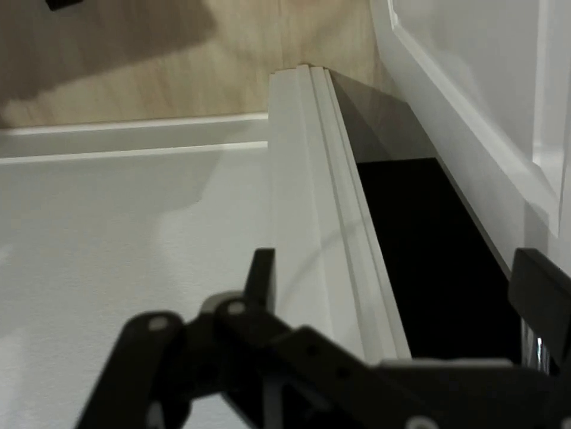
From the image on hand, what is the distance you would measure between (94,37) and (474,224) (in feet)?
3.409

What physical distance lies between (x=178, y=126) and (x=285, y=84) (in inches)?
13.45

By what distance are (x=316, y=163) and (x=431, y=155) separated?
756 millimetres

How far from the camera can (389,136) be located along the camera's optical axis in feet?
4.253

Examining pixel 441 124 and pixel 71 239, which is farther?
pixel 71 239

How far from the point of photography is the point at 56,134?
1.214 metres

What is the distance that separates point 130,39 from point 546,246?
3.452 ft

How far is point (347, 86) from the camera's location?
3.904 feet

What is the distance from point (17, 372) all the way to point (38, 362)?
0.086ft

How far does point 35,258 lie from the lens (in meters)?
0.815

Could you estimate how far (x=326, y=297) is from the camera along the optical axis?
18.92 inches

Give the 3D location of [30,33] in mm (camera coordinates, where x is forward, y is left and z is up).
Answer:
(1082, 607, 432)

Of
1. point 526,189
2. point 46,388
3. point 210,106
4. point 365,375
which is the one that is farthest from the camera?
point 210,106

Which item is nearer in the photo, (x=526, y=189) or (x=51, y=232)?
(x=526, y=189)

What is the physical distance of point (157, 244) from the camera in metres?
0.820

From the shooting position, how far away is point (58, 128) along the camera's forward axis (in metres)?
1.234

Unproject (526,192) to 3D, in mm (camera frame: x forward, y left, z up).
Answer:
(389, -221, 20)

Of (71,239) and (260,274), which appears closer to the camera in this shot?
(260,274)

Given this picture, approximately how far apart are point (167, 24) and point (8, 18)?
1.183ft

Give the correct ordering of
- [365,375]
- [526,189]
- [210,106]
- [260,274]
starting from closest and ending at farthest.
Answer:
[365,375] < [260,274] < [526,189] < [210,106]

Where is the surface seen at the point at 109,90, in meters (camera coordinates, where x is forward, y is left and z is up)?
(1.174, 0.459, 0.324)

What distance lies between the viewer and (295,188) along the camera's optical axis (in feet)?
2.177

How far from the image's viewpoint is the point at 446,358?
30.37 inches
